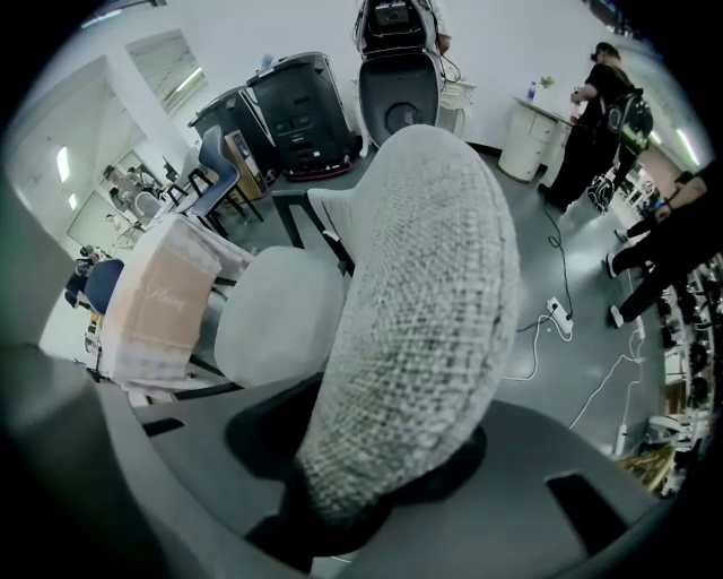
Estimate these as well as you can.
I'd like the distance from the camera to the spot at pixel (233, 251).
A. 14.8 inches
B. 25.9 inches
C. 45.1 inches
B
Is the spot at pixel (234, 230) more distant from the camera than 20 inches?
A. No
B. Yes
B
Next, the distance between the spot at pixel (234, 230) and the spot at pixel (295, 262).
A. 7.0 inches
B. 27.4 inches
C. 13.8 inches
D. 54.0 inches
D
